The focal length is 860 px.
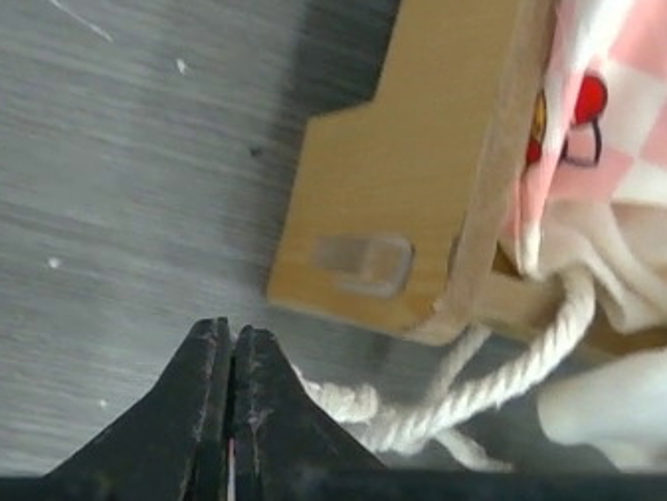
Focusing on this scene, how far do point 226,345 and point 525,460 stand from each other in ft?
0.698

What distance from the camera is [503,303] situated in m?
0.192

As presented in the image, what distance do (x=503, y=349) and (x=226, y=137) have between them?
0.123 metres

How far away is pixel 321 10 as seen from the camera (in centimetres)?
28.3

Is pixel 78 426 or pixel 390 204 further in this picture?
pixel 78 426

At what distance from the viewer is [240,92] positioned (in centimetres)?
27.2

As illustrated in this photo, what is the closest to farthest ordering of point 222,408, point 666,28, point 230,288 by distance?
point 222,408 → point 666,28 → point 230,288

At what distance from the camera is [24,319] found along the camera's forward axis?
247 mm

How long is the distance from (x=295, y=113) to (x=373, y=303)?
10.1 cm

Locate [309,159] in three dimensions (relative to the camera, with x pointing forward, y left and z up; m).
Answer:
(0.270, 0.008, 0.029)

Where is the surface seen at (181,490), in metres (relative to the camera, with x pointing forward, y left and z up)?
(0.074, 0.013, -0.021)

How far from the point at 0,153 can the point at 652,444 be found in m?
0.189

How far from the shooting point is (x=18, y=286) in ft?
0.807

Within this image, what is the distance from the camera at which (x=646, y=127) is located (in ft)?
0.601

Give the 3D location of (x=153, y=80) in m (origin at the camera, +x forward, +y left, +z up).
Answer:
(0.261, 0.056, 0.053)

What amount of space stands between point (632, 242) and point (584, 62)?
4.1 cm

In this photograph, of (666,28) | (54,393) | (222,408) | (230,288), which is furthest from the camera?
(230,288)

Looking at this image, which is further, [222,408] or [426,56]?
[426,56]

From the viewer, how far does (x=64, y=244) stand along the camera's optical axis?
0.251 m

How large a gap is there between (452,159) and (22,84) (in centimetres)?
13.4

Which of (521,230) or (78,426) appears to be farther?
(78,426)

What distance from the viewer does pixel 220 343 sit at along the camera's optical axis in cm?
13.1

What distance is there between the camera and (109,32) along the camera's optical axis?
10.06 inches
